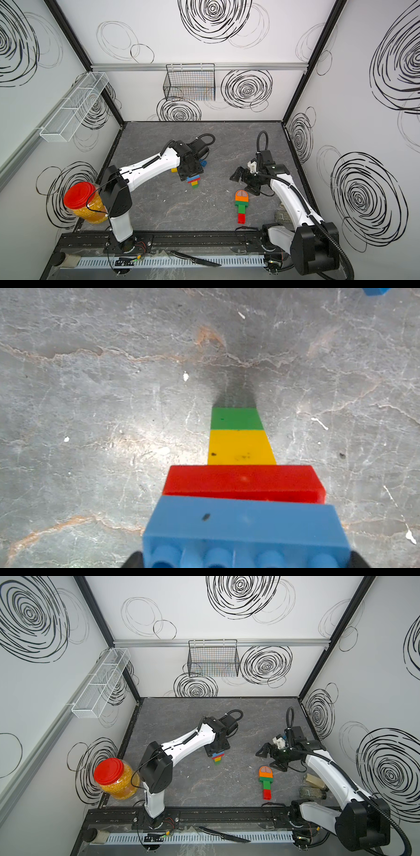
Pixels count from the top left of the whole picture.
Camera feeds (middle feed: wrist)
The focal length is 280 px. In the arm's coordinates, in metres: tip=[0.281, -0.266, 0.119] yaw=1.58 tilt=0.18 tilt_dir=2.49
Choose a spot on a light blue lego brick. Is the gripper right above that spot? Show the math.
Light blue lego brick: at (243, 521)
Going straight down, the gripper lands at: (244, 561)
Gap right in the image ≈ 0.000 m
Gap up in the image ≈ 0.014 m
Image right, in the arm's axes = (cos(yaw), sin(yaw)) = (cos(1.58), sin(1.58)) = (-0.009, 1.000)
Image up, in the arm's axes = (-sin(yaw), cos(yaw)) = (-1.000, -0.009)
Move = gap right · image right + gap up · image up = 0.000 · (-0.009, 1.000) + 0.014 · (-1.000, -0.009) = (-0.014, 0.000) m
New position = tip + move = (0.281, -0.266) + (-0.014, 0.000) = (0.267, -0.266) m
Distance to move = √((-0.014)² + 0.000²) = 0.014 m
Lined up (within 0.02 m)? 0.014 < 0.02, so yes
